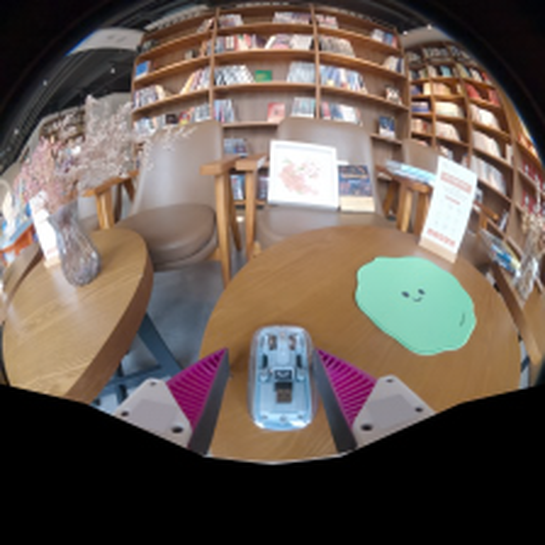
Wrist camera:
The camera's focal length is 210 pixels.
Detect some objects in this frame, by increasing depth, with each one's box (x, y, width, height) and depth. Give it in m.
1. green mouse pad: [355, 258, 122, 97], 0.262 m
2. round wooden side table: [202, 226, 319, 236], 0.305 m
3. brown leather chair: [236, 117, 158, 143], 0.682 m
4. book: [338, 165, 37, 47], 0.811 m
5. white framed picture: [268, 141, 70, 68], 0.815 m
6. brown leather chair: [117, 119, 124, 166], 0.826 m
7. book: [380, 114, 17, 25], 1.382 m
8. book: [268, 102, 17, 20], 1.509 m
9. book: [231, 175, 15, 27], 1.874 m

